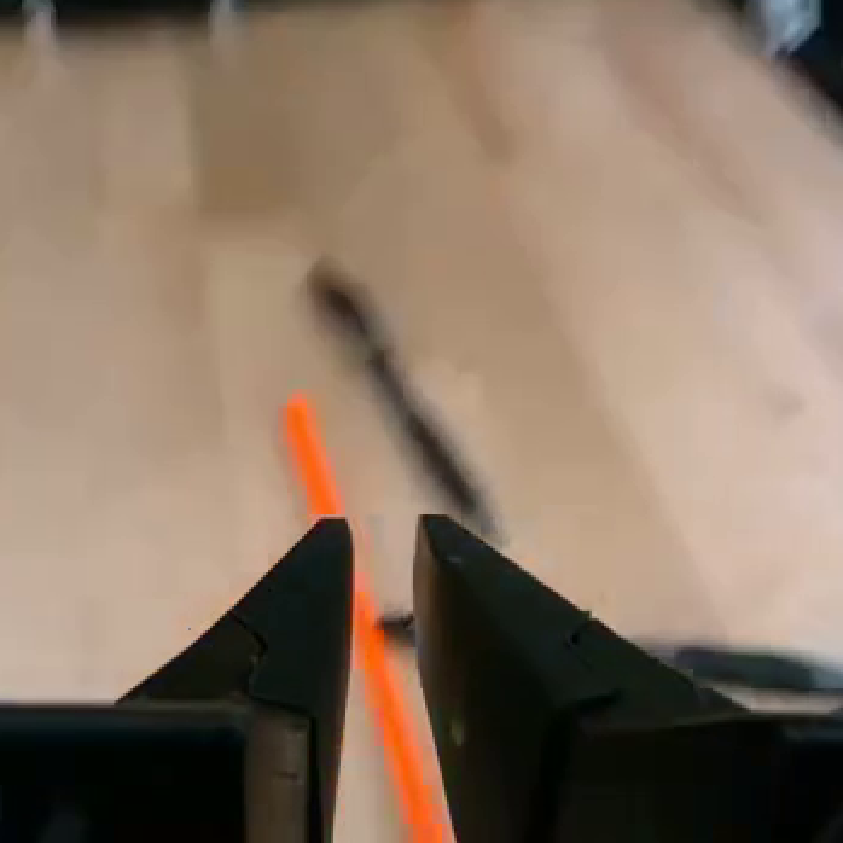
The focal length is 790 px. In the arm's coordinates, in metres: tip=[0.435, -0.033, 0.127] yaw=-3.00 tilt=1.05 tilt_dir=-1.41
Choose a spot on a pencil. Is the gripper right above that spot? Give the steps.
Pencil: pixel (375, 660)
Spot straight below the gripper: (363, 804)
Offset right in the picture: about 0.006 m
Offset up in the picture: about 0.040 m
Picture right, in the arm's axes = (cos(yaw), sin(yaw)) = (cos(-3.00), sin(-3.00)) = (-0.990, -0.141)
Picture up, in the arm's axes = (-sin(yaw), cos(yaw)) = (0.141, -0.990)
Move = offset right * picture right + offset up * picture up = 0.006 * (-0.990, -0.141) + 0.040 * (0.141, -0.990) = (0.000, -0.040) m
Goal = tip + move = (0.435, -0.033) + (0.000, -0.040) = (0.435, -0.073) m
Distance to move = sqrt(0.000^2 + (-0.040)^2) = 0.040 m
Lined up (within 0.02 m)? 0.040 >= 0.02, so no
